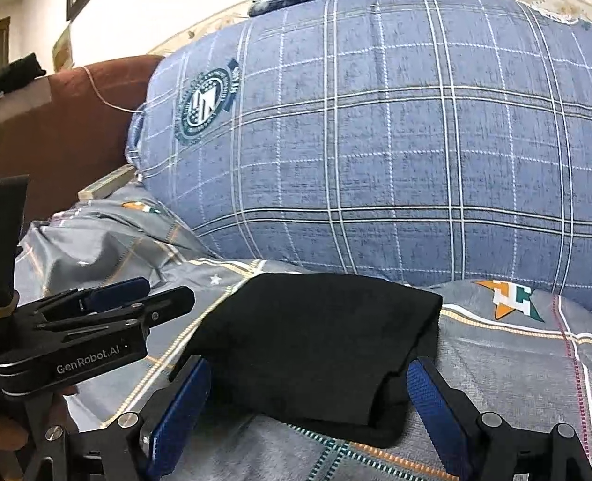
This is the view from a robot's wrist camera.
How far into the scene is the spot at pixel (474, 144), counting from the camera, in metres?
0.287 m.

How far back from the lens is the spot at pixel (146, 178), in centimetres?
55.4 cm.

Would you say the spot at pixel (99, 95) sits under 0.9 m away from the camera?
Yep.

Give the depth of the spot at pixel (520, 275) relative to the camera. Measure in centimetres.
28.8 cm.

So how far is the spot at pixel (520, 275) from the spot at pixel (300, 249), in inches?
12.4 in.

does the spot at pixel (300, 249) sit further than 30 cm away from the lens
Yep.

